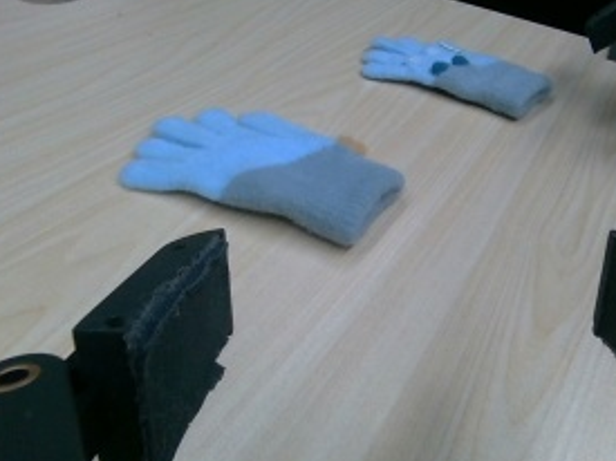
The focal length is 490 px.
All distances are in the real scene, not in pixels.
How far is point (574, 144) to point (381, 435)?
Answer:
0.226 m
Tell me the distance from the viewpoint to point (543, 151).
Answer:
0.278 m
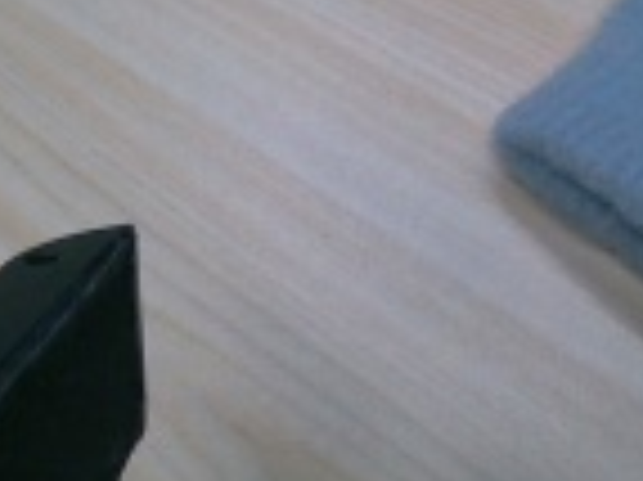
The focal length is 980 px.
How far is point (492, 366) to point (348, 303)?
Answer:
0.025 m
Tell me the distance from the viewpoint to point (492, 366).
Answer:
0.145 m
